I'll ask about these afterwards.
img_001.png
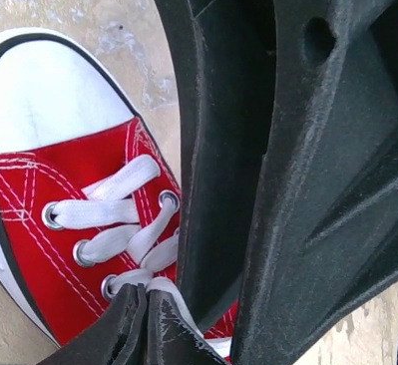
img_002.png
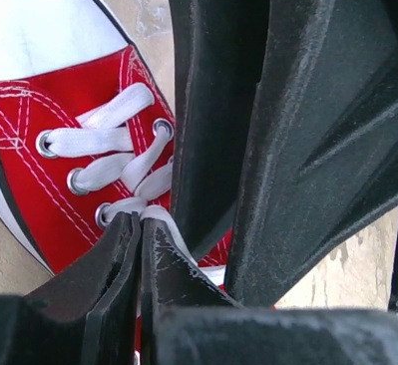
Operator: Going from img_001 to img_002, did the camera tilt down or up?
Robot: Down
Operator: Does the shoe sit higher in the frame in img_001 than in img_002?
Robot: No
